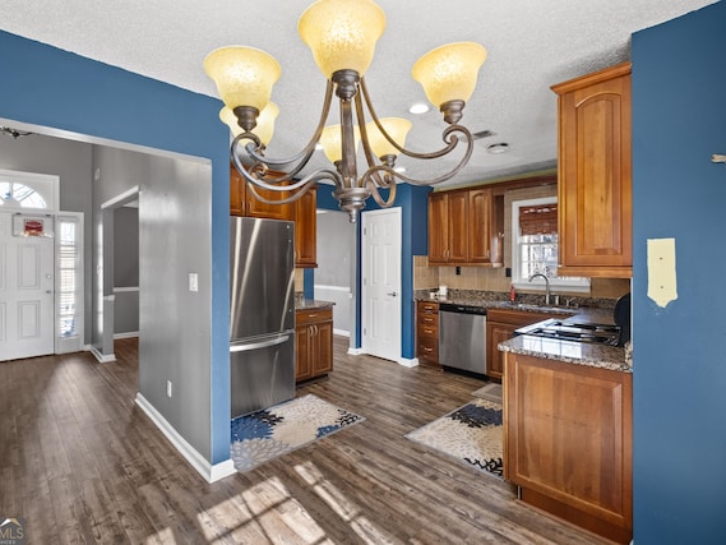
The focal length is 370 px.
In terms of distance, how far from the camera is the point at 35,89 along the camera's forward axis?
5.48ft

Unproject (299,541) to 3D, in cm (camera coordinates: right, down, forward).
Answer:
(-32, 135, 186)

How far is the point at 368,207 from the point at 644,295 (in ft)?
13.0

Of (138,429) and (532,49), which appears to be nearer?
(532,49)

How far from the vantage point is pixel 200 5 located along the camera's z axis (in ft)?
4.81

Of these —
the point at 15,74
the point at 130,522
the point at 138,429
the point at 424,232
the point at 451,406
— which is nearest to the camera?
the point at 15,74

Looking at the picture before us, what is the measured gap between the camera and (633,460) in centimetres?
178

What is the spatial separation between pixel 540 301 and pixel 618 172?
2.81 meters

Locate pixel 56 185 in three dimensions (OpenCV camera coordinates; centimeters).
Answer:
(-467, -132, 557)

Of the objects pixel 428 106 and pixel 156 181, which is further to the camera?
pixel 156 181

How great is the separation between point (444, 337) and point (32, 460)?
158 inches

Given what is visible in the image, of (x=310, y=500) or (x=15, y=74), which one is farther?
(x=310, y=500)

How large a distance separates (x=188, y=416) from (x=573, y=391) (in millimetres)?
2487

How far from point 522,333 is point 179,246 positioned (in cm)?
259

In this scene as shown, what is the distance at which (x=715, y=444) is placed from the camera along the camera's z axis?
1.59m

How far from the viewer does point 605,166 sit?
1929 mm

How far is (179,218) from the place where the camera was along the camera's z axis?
2.73 m

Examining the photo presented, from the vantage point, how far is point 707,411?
1.61 m

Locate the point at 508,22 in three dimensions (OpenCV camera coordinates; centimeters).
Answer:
(62, -107, 162)

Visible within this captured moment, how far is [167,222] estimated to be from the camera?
115 inches

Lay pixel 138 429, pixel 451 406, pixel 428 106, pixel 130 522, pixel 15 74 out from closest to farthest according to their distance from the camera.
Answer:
pixel 15 74 < pixel 130 522 < pixel 428 106 < pixel 138 429 < pixel 451 406

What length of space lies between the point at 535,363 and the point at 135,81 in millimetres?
2664

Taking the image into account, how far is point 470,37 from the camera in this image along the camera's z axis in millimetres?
1733
